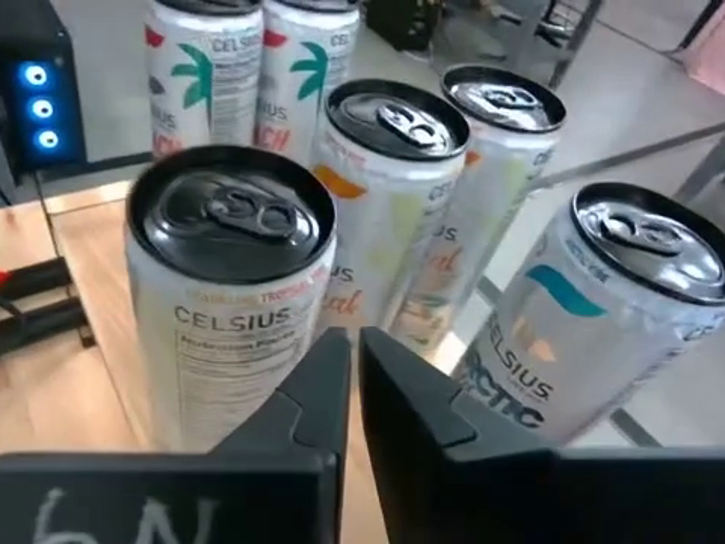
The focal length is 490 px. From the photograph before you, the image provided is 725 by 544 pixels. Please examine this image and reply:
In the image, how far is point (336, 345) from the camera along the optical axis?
94 mm

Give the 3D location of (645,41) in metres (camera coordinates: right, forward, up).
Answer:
(2.261, 4.119, 1.849)

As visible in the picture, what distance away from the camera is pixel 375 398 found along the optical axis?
0.088 m

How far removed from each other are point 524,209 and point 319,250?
7.400 ft

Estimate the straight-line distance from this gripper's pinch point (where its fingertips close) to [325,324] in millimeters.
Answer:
112

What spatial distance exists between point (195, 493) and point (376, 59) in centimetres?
324.9

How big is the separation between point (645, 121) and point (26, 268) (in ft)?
11.750

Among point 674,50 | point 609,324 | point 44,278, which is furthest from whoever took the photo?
point 674,50

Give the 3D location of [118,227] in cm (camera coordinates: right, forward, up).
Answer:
(-16.4, 31.5, 3.0)

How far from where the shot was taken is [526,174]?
207 mm

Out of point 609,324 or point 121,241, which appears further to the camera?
point 121,241

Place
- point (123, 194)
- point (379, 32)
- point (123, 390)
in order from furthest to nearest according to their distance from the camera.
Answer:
point (379, 32) → point (123, 194) → point (123, 390)

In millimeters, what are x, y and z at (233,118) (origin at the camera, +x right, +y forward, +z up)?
(-67, 247, 79)

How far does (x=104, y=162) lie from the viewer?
1.805 meters

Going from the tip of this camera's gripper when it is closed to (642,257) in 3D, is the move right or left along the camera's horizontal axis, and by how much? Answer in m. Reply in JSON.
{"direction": "right", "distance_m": 0.081}

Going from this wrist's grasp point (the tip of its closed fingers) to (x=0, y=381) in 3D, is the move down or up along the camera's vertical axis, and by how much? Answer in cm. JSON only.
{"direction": "down", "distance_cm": 7.1}

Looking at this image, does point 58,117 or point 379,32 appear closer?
point 58,117

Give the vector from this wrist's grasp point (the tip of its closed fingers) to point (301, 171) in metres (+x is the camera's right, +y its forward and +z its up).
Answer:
(-0.018, 0.030, 0.046)

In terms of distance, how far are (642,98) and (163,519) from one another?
408.1 centimetres

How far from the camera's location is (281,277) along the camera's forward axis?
0.385 ft

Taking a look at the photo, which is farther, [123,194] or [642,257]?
[123,194]

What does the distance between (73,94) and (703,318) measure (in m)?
1.886

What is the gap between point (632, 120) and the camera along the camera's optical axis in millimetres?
3158

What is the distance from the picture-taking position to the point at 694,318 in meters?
0.142

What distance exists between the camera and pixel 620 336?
0.493 ft

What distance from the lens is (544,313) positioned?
164mm

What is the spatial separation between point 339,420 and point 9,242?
0.526 meters
